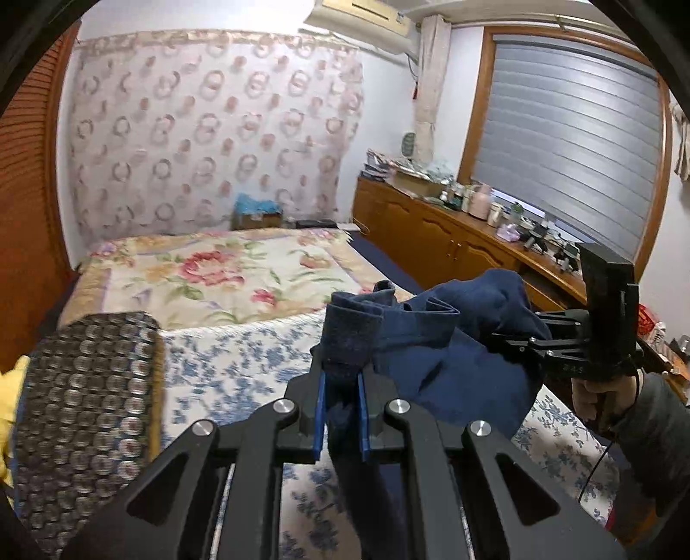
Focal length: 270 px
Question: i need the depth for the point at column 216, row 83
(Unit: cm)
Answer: Estimated at 123.4 centimeters.

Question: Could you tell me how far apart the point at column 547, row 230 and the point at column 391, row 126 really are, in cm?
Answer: The distance is about 158.1 centimeters.

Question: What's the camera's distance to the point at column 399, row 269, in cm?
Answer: Roughly 127.5 centimeters.

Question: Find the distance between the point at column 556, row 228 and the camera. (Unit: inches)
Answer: I'd estimate 49.9 inches.

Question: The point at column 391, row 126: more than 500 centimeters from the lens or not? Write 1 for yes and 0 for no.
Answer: 0

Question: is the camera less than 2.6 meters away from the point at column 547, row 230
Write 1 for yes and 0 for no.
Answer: 1

